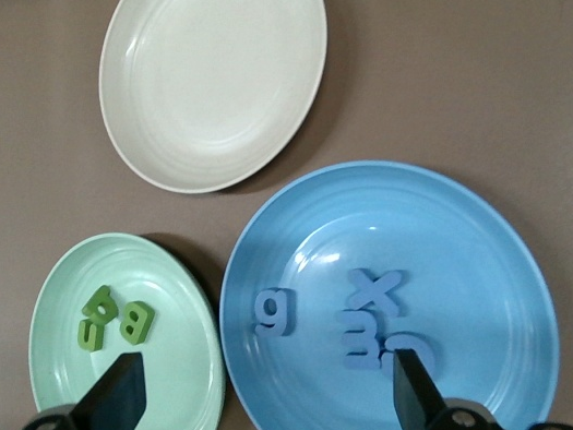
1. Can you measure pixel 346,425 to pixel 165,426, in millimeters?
158 mm
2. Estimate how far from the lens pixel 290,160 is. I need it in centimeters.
29.9 cm
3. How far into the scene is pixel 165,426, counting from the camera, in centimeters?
34.1 cm
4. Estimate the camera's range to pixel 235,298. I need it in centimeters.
29.1 cm
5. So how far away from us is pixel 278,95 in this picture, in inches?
12.0 in
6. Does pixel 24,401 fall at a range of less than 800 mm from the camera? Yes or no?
Yes
